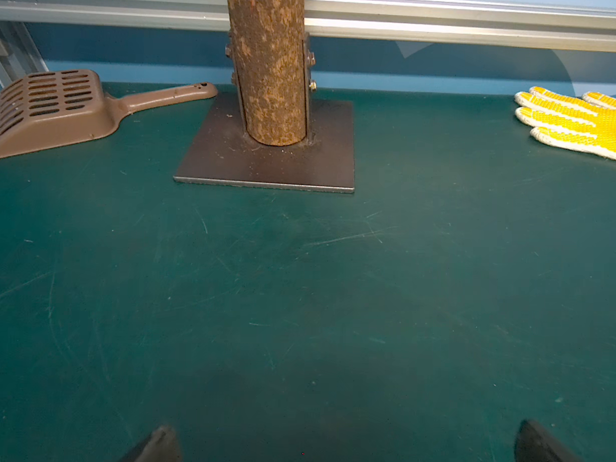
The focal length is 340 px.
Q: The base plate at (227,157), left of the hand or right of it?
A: left
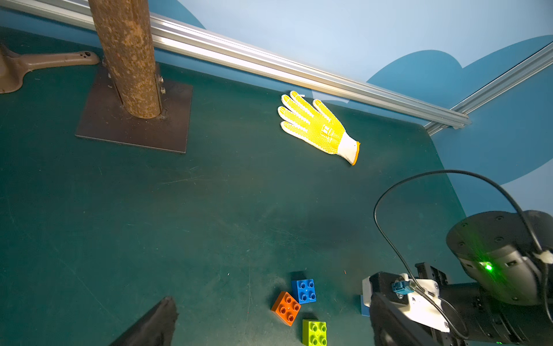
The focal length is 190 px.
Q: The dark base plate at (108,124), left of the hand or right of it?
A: left
